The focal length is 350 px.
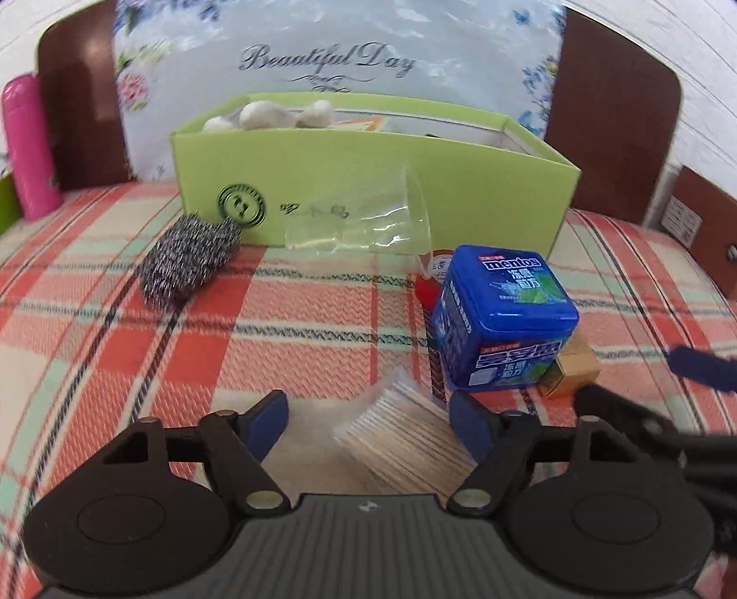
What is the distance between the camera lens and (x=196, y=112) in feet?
1.014

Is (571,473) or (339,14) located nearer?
(571,473)

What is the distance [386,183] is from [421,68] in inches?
7.04

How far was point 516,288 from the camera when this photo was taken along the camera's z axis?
0.483 feet

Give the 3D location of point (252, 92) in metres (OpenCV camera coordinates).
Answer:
(-0.118, -0.213, 0.302)

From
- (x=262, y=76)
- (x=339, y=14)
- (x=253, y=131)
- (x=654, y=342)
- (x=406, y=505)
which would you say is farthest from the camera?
(x=262, y=76)

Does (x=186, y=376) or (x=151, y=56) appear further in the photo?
(x=151, y=56)

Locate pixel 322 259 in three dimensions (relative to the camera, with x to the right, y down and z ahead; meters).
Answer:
(-0.032, -0.027, 0.239)

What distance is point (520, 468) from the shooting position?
7.0cm

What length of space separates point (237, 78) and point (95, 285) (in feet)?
0.792

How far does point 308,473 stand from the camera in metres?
0.133

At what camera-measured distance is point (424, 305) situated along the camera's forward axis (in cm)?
21.5

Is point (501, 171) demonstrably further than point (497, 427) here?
Yes

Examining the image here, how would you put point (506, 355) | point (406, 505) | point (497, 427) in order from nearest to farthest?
point (406, 505), point (497, 427), point (506, 355)

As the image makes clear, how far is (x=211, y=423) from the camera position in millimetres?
89

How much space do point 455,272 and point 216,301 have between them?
141 millimetres

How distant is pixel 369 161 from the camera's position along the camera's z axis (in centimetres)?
20.3

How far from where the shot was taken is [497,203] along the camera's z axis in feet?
0.717

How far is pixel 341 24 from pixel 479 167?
21.2 cm

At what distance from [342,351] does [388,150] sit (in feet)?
0.394

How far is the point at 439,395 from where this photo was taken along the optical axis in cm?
16.7

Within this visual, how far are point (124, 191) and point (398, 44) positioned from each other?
33.6 centimetres

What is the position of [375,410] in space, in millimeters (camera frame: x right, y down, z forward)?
(3, 52, 160)
